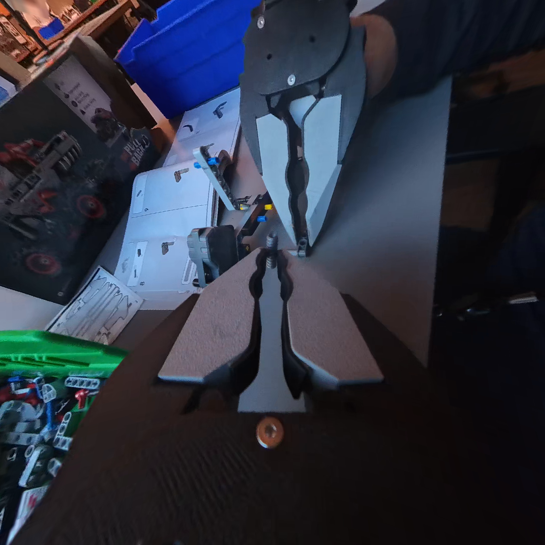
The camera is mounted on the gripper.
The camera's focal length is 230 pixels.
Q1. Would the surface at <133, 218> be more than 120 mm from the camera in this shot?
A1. yep

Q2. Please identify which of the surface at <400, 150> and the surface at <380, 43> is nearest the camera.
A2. surface at <380, 43>

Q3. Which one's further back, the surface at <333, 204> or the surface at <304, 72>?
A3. surface at <333, 204>

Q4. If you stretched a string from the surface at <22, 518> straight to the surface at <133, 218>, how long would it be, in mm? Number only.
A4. 267

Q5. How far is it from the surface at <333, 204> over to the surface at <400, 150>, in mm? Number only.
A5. 82

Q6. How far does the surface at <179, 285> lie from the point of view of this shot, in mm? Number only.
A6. 226

